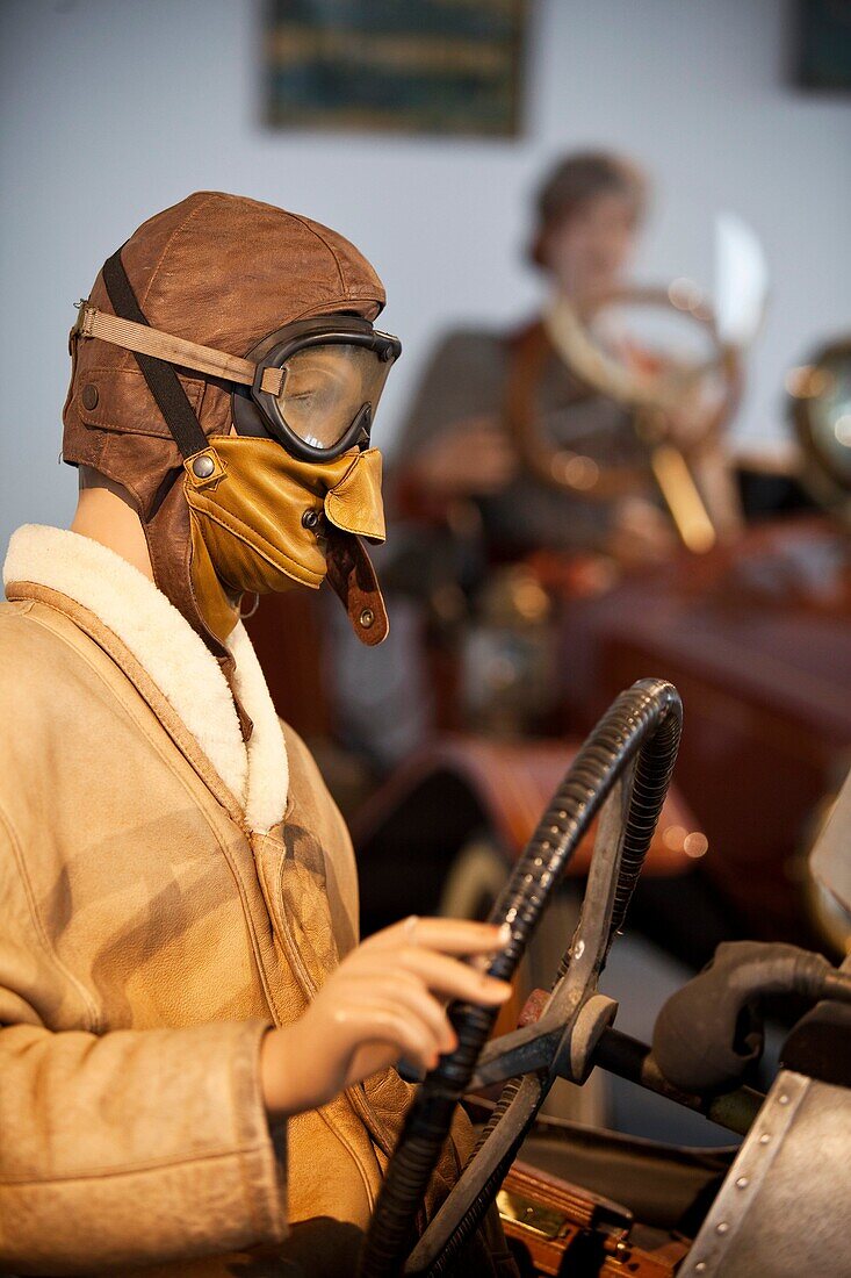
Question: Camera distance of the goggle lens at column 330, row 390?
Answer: 129 cm

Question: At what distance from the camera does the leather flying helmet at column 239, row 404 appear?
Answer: 128 cm

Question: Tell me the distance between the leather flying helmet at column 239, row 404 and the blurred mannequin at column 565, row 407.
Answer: 243 cm

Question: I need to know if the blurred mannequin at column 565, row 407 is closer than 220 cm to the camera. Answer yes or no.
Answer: No

